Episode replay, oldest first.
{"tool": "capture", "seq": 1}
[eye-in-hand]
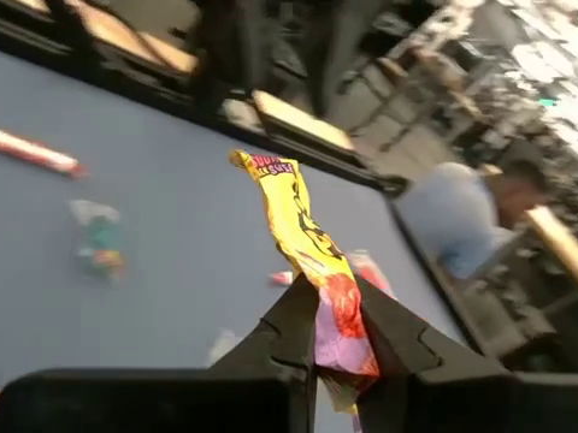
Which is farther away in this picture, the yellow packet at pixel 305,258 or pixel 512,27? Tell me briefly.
Pixel 512,27, it's more distant.
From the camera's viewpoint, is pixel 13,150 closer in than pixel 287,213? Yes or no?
no
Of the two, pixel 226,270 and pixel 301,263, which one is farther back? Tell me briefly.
I think pixel 226,270.
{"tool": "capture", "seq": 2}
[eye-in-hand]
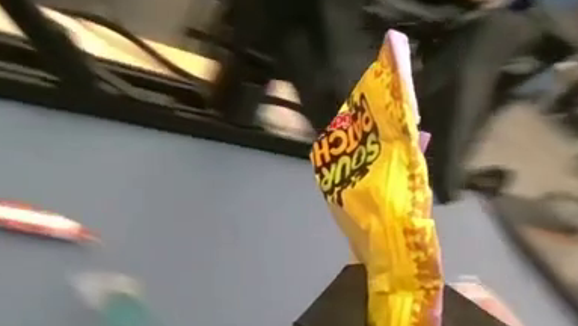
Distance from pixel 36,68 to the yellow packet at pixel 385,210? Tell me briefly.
Estimated: 39.3 centimetres.
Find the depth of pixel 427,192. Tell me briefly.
7.9 centimetres or so.
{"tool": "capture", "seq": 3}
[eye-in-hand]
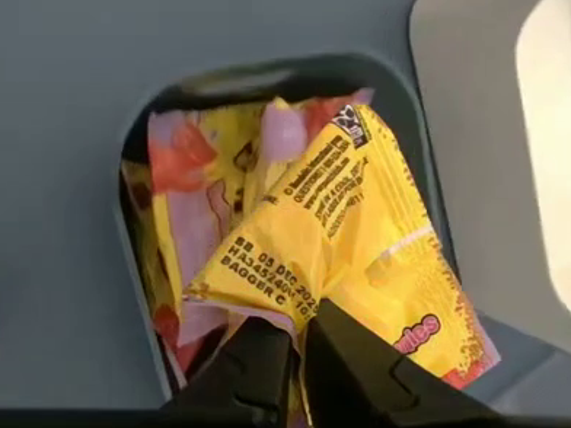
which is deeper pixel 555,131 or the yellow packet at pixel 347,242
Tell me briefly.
I'd go with pixel 555,131.
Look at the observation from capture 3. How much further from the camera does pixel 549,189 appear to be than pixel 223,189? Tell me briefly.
Looks like 14.7 centimetres.
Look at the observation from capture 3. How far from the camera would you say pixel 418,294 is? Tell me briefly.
Looks like 11.8 centimetres.
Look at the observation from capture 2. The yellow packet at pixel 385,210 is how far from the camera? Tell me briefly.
Approximately 7.9 centimetres.
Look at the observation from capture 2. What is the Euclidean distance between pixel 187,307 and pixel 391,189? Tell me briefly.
Approximately 24.5 centimetres.
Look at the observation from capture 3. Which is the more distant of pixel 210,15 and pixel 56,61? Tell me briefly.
Looks like pixel 210,15.
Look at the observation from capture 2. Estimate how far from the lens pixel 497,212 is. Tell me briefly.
63.1 centimetres, roughly.
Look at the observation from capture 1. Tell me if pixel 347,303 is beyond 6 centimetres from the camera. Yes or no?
yes
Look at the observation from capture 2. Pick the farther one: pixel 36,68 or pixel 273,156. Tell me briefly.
Pixel 273,156 is deeper.
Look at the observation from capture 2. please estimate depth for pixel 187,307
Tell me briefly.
29.6 centimetres or so.
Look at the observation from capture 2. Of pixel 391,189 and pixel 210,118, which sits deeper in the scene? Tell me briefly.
The more distant is pixel 210,118.
